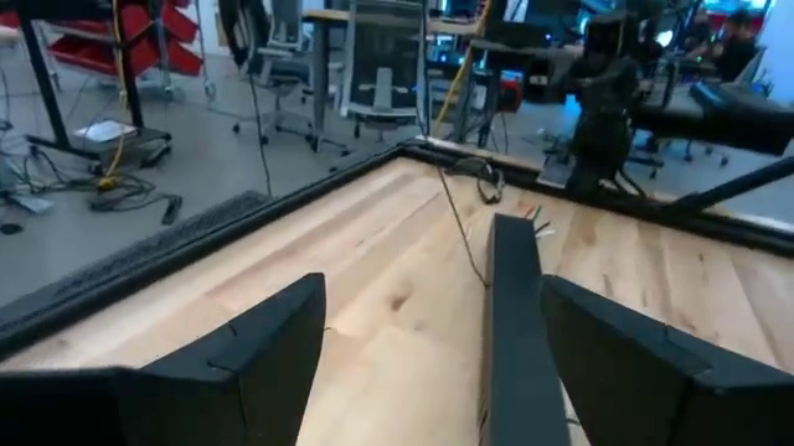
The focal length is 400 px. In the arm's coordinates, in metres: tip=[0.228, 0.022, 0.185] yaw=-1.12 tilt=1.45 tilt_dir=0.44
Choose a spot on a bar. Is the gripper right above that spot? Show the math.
Bar: pixel (515, 311)
Going straight down, the gripper lands: below the image
Error right in the image ≈ 0.106 m
Error up in the image ≈ 0.193 m
Image right, in the arm's axes = (cos(yaw), sin(yaw)) = (cos(-1.12), sin(-1.12)) = (0.436, -0.900)
Image up, in the arm's axes = (-sin(yaw), cos(yaw)) = (0.900, 0.436)
Move = error right × image right + error up × image up = 0.106 × (0.436, -0.900) + 0.193 × (0.900, 0.436) = (0.220, -0.011) m
Goal = tip + move = (0.228, 0.022) + (0.220, -0.011) = (0.448, 0.011) m
Distance to move = √(0.220² + (-0.011)²) = 0.220 m
Lined up (within 0.02 m)? 0.220 ≥ 0.02, so no
